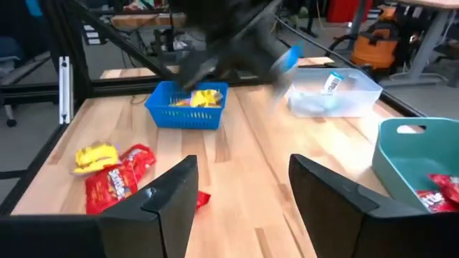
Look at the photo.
Q: If the end effector travels 4 in straight along where it's pointed, does it stop short of the red candy packet located at [435, 203]?
[a] No
[b] Yes
A: b
Q: If the end effector travels 6 in straight along where it's pointed, does it stop short of the red sweet located at [138, 158]?
[a] No
[b] Yes
A: b
Q: need to line up on the red candy packet located at [435, 203], how much each way
[a] 10 in to the right / 6 in up
[b] 10 in to the left / 6 in up
[c] 10 in to the left / 6 in down
[d] 10 in to the right / 6 in down
A: d
Q: Horizontally speaking, is the red sweet located at [138, 158] right of the tool tip?
[a] No
[b] Yes
A: a
